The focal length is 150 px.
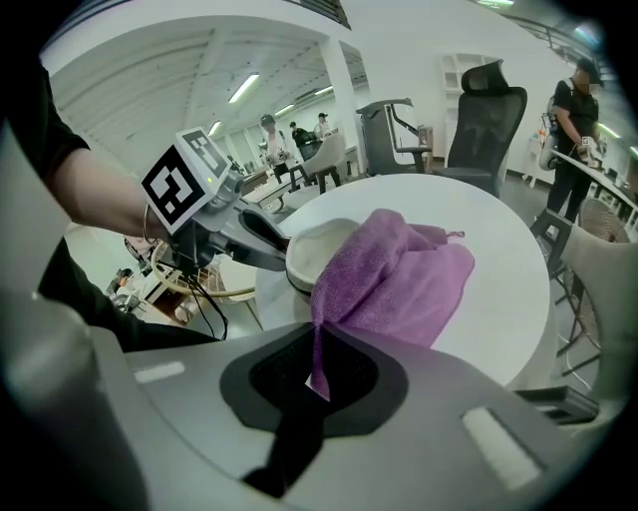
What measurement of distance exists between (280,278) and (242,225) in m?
0.103

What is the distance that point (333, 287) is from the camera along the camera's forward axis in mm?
109

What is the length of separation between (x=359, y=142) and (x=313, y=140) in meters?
0.992

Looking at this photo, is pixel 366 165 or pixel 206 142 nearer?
pixel 206 142

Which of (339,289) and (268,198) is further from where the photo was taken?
(268,198)

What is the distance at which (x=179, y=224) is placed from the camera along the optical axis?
0.111 m

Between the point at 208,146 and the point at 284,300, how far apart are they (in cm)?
21.3

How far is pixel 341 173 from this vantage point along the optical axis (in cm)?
89.6

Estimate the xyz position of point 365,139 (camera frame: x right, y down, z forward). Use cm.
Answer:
(64.7, -151.3, 175.6)

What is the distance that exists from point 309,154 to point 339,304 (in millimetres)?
3335

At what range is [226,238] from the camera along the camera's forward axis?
145 millimetres

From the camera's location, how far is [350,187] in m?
0.411

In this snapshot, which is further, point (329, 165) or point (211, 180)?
point (329, 165)

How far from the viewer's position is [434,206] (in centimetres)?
24.7

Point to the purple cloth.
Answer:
[399, 280]

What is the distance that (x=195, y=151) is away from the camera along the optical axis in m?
0.101

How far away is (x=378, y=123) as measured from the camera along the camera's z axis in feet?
4.905

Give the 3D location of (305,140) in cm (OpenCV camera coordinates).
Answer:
(-25.5, -222.2, 267.9)
